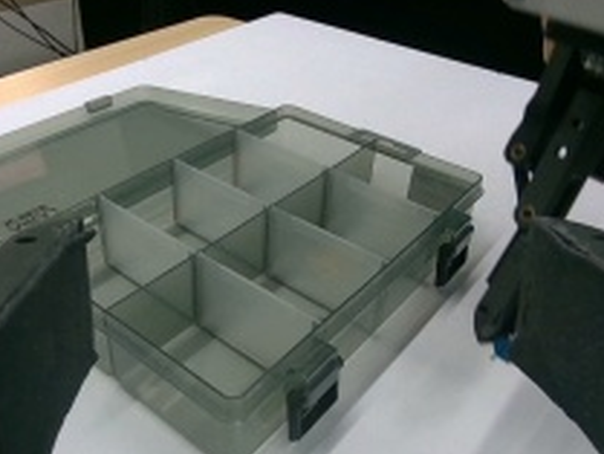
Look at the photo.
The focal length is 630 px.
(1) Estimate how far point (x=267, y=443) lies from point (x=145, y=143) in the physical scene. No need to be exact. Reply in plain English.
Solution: 248 millimetres
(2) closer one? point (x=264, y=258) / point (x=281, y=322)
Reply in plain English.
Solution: The closer one is point (x=281, y=322).
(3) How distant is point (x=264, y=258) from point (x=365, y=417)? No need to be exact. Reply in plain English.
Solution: Roughly 93 millimetres in a straight line.
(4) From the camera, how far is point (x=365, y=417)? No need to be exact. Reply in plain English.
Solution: Approximately 251 millimetres.
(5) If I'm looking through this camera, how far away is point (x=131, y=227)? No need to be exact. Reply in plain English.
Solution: That's 281 millimetres.
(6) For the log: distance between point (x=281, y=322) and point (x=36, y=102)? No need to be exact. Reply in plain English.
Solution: About 314 millimetres.
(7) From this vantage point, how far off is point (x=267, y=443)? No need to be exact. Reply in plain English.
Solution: It's about 236 millimetres away.
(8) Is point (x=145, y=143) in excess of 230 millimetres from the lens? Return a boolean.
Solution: true
